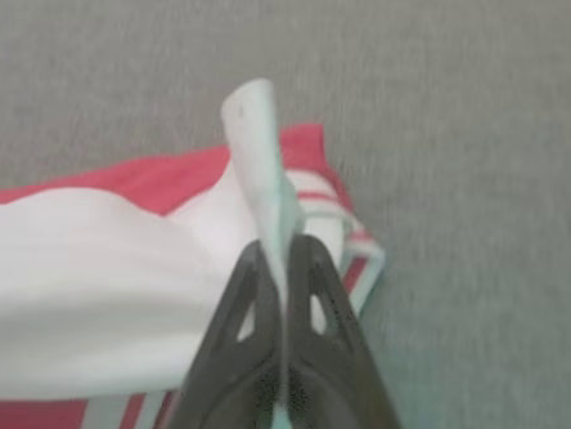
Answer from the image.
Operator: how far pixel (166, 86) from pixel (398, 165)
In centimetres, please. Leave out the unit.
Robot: 8.2
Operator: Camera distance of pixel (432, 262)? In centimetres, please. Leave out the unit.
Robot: 17.6
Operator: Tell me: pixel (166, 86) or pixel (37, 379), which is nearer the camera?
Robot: pixel (37, 379)
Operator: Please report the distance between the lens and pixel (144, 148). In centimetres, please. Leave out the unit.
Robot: 19.7
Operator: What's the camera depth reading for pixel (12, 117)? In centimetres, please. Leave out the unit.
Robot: 20.6
